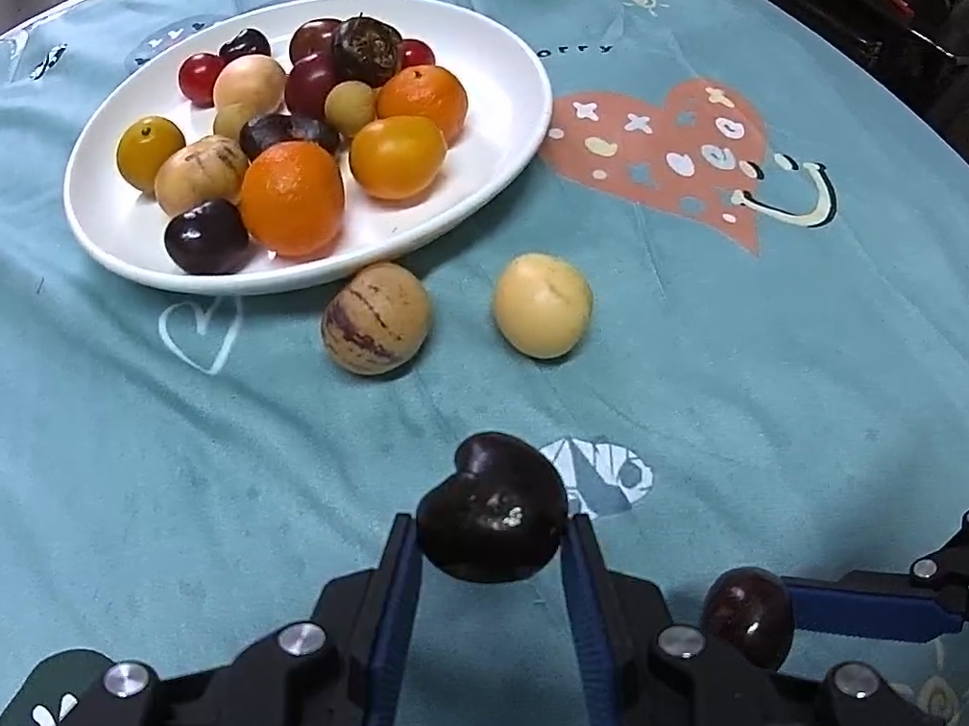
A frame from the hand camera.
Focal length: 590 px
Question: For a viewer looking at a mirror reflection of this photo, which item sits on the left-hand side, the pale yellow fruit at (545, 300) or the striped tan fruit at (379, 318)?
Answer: The pale yellow fruit.

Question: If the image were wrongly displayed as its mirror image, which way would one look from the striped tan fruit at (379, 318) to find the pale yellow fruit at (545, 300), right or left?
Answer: Left.

